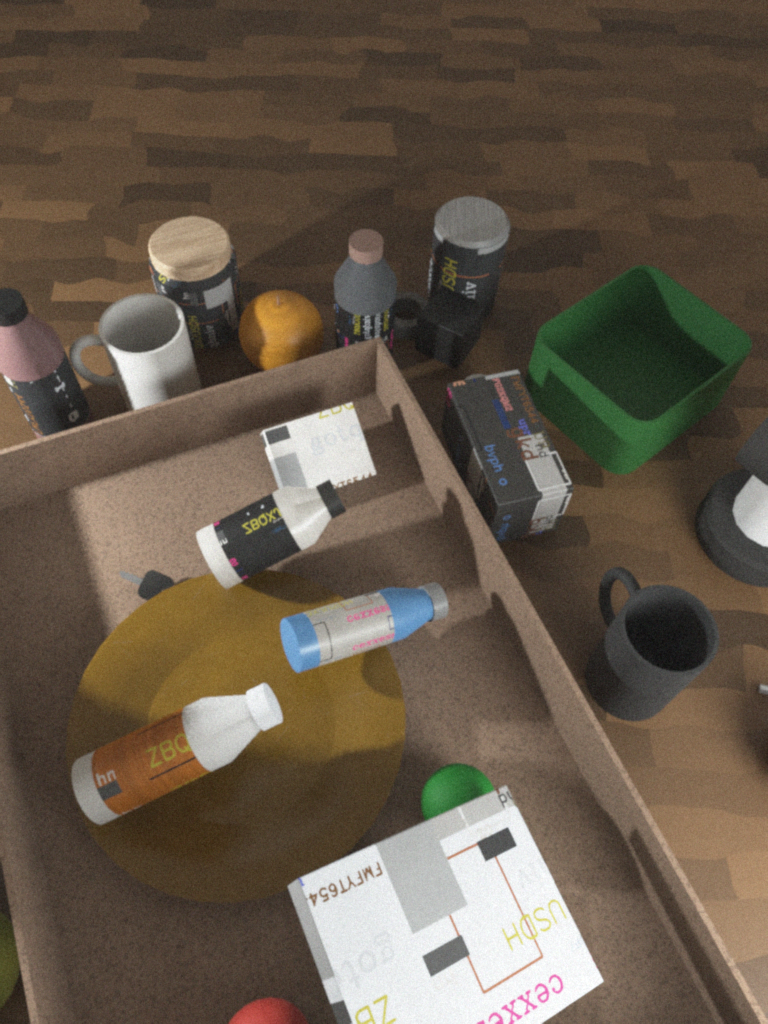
Tell me the distance between the camera and the key at pixel (x=149, y=583). Answer in m. Answer in JSON. Answer: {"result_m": 0.689}
I'd like to know which is nearer the camera: the mug at pixel (x=658, y=638) or the block at pixel (x=449, y=327). Answer in JSON. Answer: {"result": "mug"}
Give me the direct distance from the mug at pixel (x=658, y=638) to the block at pixel (x=449, y=327). Answer in m. Answer in JSON. Answer: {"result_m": 0.354}
What is the distance between the camera and the bottle at pixel (x=359, y=624)? Answer in m. Answer in JSON. Answer: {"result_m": 0.617}
If I'm looking through this camera, how far away is pixel (x=353, y=351)? Answer in m. Answer in JSON. Answer: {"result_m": 0.758}
